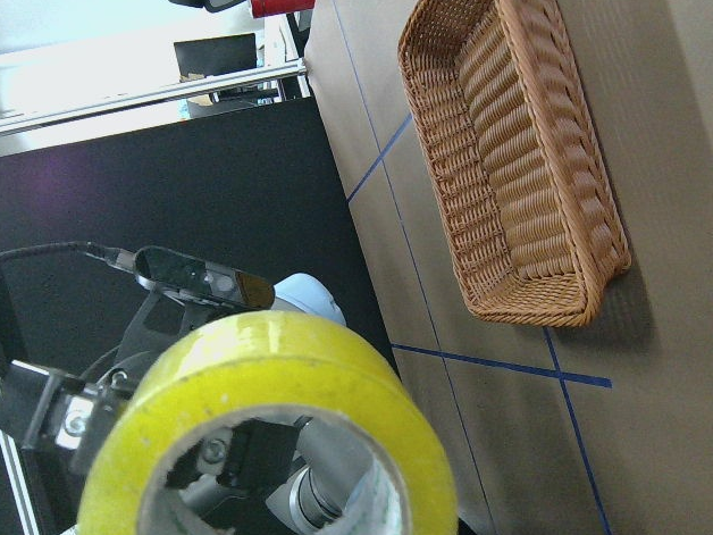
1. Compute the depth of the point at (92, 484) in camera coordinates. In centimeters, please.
14 centimeters
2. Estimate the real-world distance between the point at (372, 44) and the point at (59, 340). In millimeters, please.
992 millimeters
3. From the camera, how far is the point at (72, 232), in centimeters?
129 centimeters
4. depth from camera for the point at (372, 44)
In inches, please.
35 inches
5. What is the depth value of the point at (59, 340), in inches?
50 inches
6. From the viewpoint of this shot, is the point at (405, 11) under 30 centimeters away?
no
